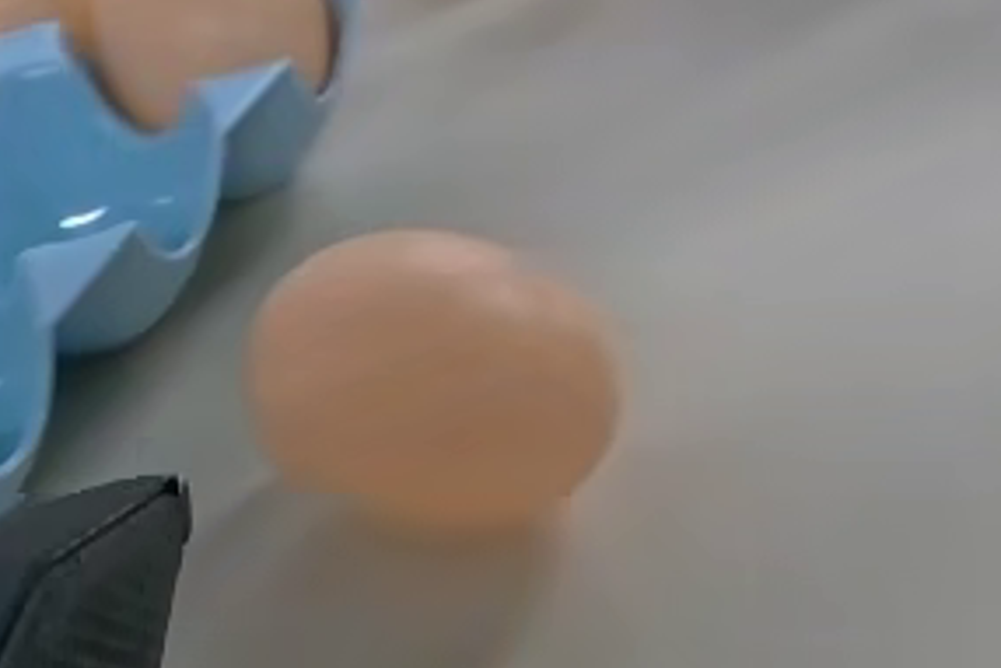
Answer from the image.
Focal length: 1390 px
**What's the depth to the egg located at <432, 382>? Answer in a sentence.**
Along the camera's viewing axis, the egg located at <432, 382> is 16.4 cm out.

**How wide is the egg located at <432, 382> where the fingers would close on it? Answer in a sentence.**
The physical width of the egg located at <432, 382> comes out to 4.5 cm.

